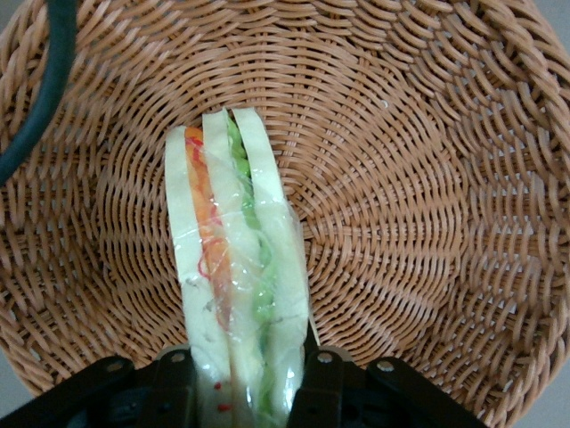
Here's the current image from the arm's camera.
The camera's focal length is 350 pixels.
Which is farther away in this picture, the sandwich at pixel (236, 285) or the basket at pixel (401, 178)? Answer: The basket is further away.
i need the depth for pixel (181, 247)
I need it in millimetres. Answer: Maybe 128 millimetres.
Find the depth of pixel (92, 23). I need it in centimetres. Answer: The camera is 15 centimetres from pixel (92, 23).
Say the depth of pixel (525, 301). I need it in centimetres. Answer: Looks like 17 centimetres.
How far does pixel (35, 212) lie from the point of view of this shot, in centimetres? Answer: Approximately 18 centimetres.
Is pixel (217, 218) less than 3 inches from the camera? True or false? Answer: false
